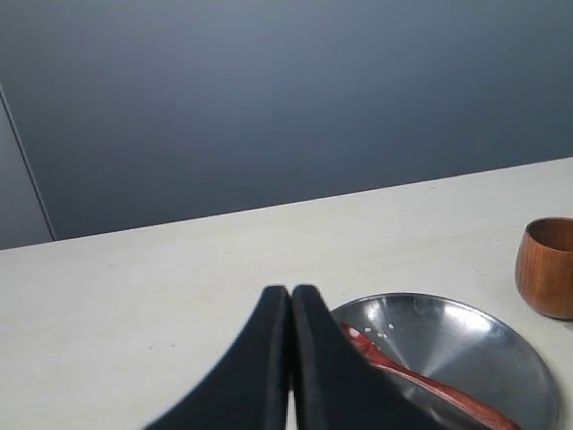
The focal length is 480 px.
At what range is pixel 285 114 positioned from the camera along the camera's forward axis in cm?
95.6

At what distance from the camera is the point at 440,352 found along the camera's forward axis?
0.431 meters

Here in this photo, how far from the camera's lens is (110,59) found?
0.877 metres

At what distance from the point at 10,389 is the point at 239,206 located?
64.3 centimetres

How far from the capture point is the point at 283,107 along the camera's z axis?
0.950m

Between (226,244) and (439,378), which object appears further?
(226,244)

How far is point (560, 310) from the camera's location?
1.449ft

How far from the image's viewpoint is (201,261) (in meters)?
0.603

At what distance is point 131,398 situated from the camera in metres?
0.422

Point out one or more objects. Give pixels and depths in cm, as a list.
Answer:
- cup (559, 268): 42.5 cm
- plate (462, 338): 44.0 cm

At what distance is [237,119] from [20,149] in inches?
16.95

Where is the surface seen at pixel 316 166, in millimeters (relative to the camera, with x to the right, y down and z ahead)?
(65, -104, 1018)

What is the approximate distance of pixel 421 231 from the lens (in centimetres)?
61.6

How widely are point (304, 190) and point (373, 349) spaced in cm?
64.1

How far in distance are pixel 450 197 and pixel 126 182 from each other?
2.101 feet

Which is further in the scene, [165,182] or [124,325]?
[165,182]

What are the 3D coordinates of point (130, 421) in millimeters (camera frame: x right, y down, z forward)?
(-126, 166, 400)

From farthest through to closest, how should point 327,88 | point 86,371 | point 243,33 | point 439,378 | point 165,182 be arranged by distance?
1. point 165,182
2. point 327,88
3. point 243,33
4. point 86,371
5. point 439,378
